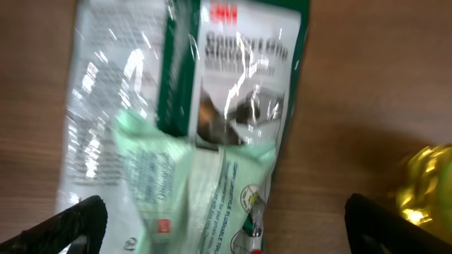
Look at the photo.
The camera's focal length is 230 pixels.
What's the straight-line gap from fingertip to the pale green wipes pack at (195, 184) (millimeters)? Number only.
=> 20
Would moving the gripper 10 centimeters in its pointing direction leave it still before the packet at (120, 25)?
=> No.
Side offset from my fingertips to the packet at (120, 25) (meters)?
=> left: 0.062
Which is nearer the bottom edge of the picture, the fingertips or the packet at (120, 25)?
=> The fingertips.
